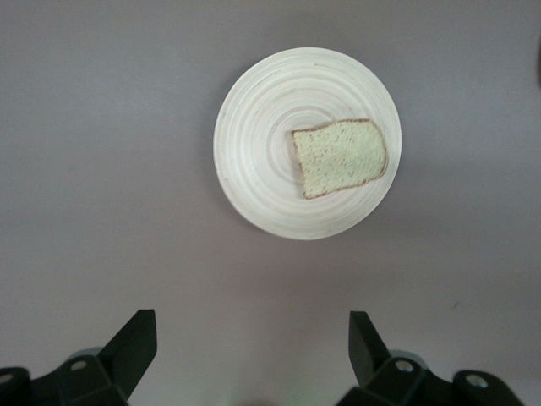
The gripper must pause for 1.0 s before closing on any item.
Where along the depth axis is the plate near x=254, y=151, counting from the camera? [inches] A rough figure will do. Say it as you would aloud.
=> Twenty-two inches.
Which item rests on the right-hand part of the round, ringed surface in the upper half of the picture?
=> It is a slice of bread.
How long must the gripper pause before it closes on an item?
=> The gripper must pause for 1.0 s.
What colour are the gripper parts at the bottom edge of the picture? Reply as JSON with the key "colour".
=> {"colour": "black"}
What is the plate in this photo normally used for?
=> It is normally used for holding or serving food.
